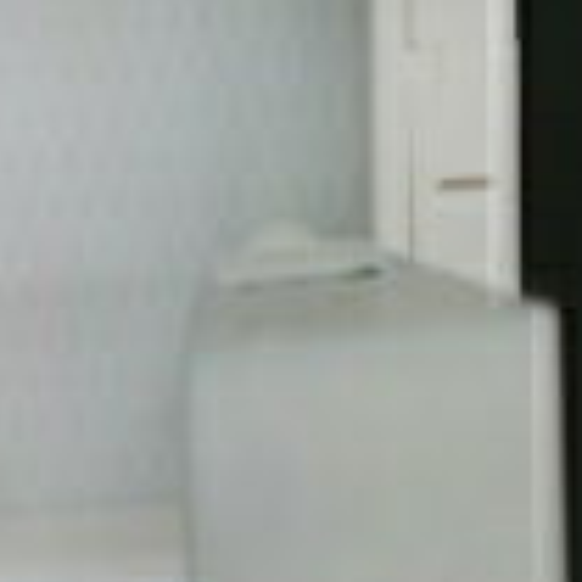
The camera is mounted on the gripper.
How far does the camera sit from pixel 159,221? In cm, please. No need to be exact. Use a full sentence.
Pixel 159,221 sits 20 centimeters from the camera.
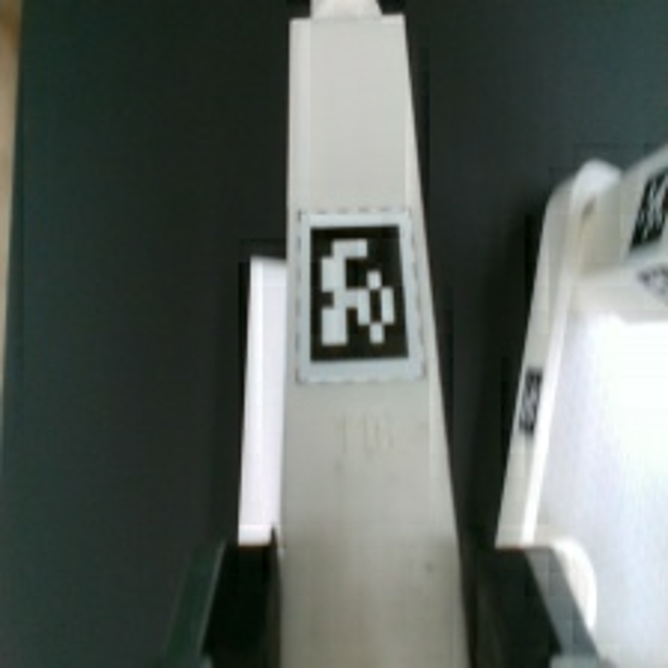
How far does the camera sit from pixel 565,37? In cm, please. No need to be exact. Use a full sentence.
Pixel 565,37 sits 27 centimeters from the camera.
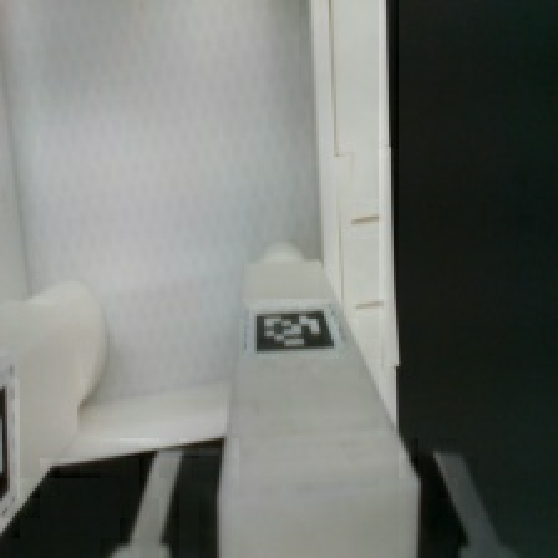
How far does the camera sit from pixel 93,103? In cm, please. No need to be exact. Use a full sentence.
Pixel 93,103 sits 18 centimeters from the camera.
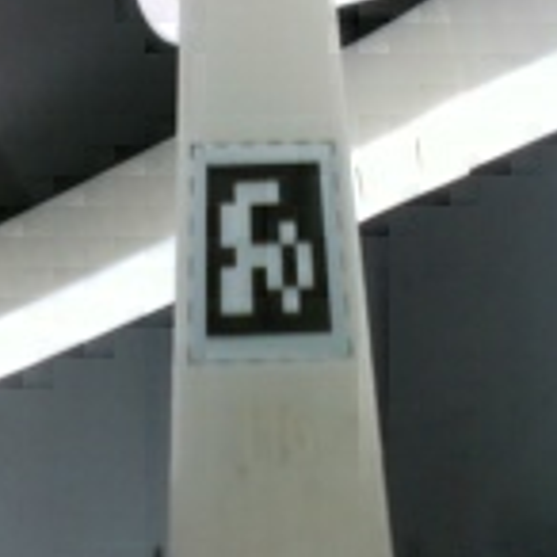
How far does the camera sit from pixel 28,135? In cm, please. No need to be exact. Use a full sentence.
Pixel 28,135 sits 23 centimeters from the camera.
